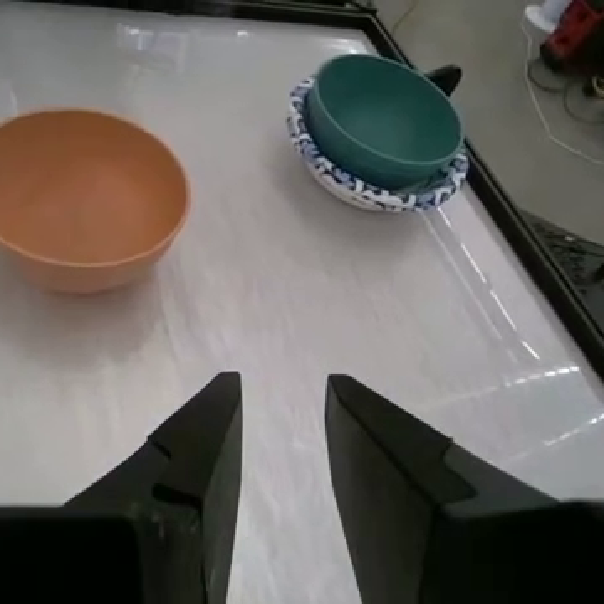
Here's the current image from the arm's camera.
Prompt: After turning this image 90 degrees to the right, is the patterned bowl near [428, 193] in the top or bottom half?
Response: Bottom

Prompt: Turning the photo upside down by spinning it 180 degrees, on which side would the orange bowl near [78, 183] appear, right or left?
Response: Right

